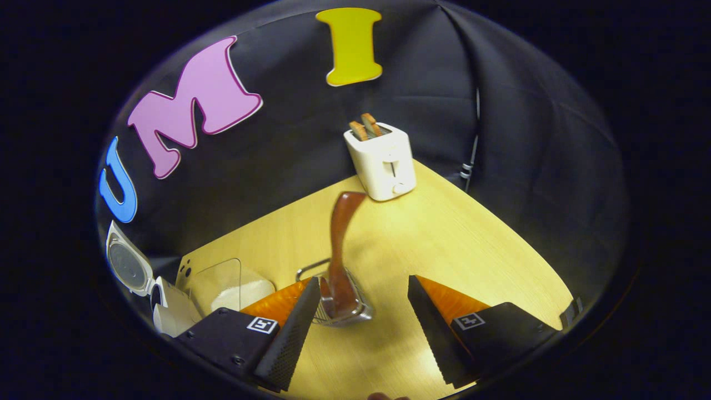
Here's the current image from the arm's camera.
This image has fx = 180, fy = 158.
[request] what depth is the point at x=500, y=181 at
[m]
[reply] 0.455
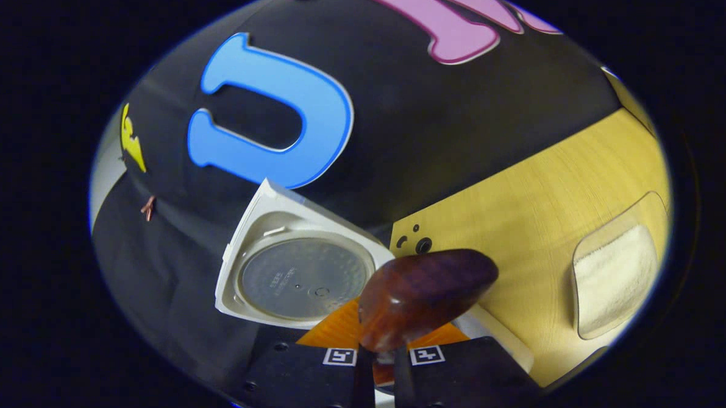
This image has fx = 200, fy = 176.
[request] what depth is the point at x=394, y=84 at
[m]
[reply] 0.198
